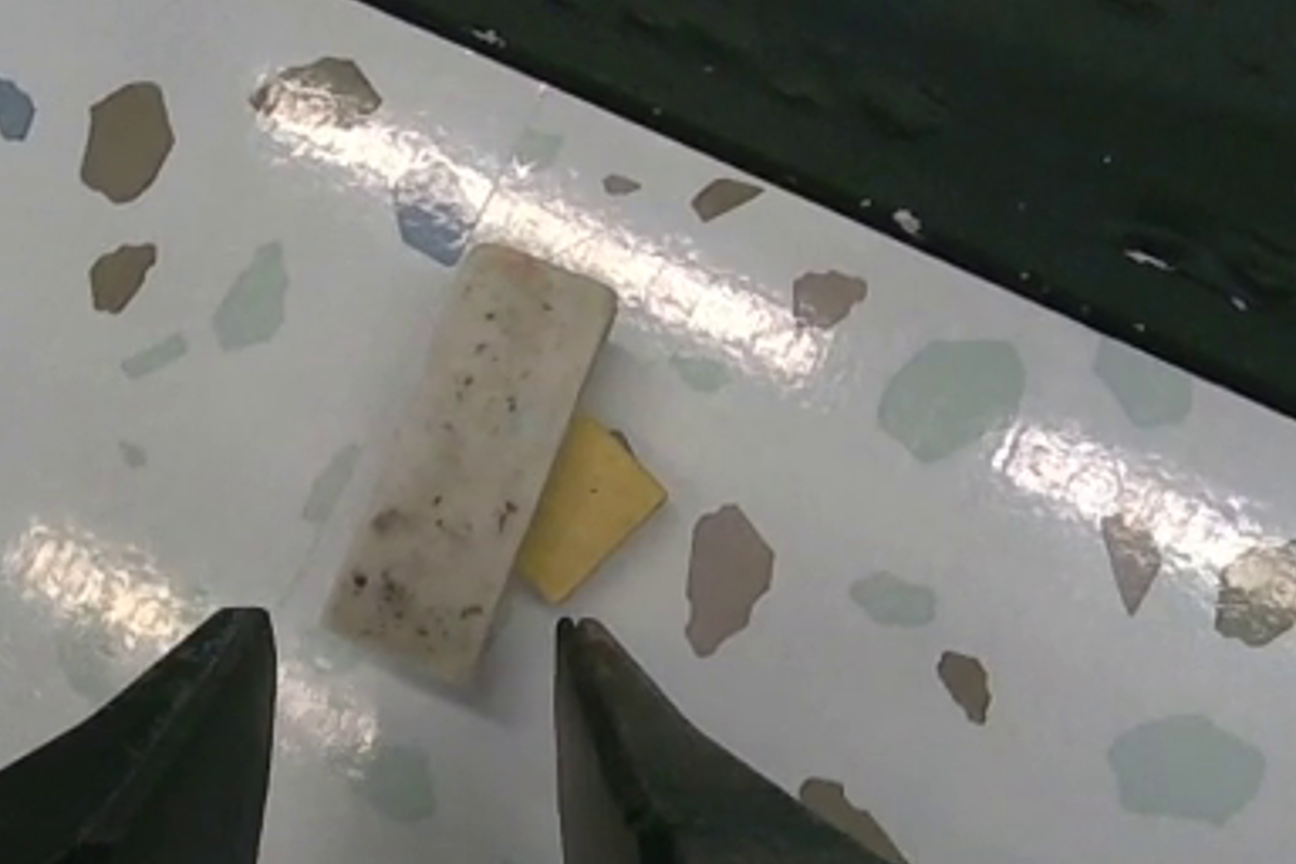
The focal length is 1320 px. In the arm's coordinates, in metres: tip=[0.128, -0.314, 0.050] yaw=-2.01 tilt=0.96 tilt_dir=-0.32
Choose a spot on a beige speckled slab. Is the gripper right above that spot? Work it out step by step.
Beige speckled slab: at (416, 595)
Spot straight below the gripper: (441, 638)
Gap right in the picture: about -0.003 m
Gap up in the picture: about 0.005 m
Picture right, in the arm's axes = (cos(yaw), sin(yaw)) = (cos(-2.01), sin(-2.01)) = (-0.425, -0.905)
Picture up, in the arm's axes = (-sin(yaw), cos(yaw)) = (0.905, -0.425)
Move = gap right * picture right + gap up * picture up = -0.003 * (-0.425, -0.905) + 0.005 * (0.905, -0.425) = (0.006, 0.001) m
New position = tip + move = (0.128, -0.314) + (0.006, 0.001) = (0.134, -0.313) m
Distance to move = sqrt(0.006^2 + 0.001^2) = 0.006 m
Lined up (within 0.02 m)? 0.006 < 0.02, so yes
